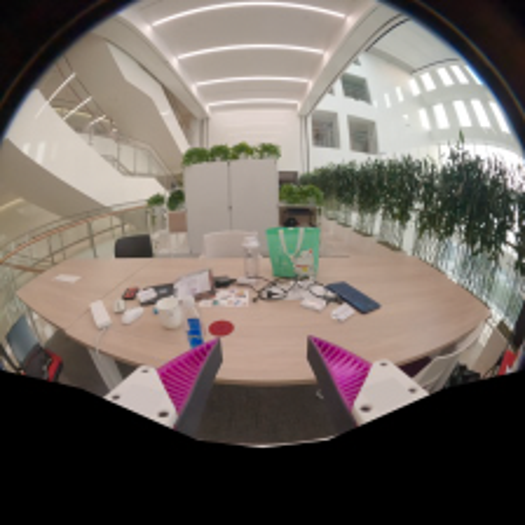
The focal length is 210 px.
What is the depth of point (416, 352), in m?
0.47
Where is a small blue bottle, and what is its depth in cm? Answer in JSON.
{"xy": [195, 331], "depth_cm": 50.9}
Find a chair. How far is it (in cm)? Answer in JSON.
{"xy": [134, 244], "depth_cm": 176.8}
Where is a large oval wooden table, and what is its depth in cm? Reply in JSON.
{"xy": [282, 341], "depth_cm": 61.9}
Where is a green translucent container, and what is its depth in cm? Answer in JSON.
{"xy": [291, 251], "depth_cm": 103.3}
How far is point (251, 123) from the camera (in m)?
6.23
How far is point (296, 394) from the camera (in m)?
1.43
